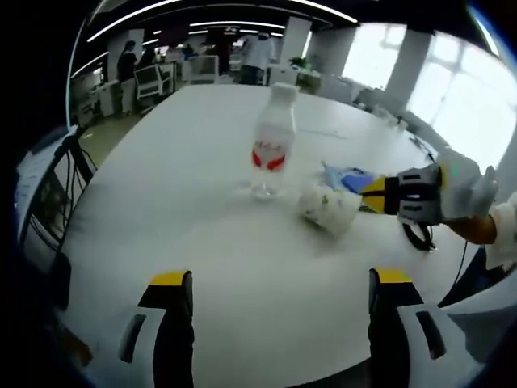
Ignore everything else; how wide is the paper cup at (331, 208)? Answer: 5.4 cm.
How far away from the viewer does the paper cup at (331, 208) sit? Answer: 22.7 cm.
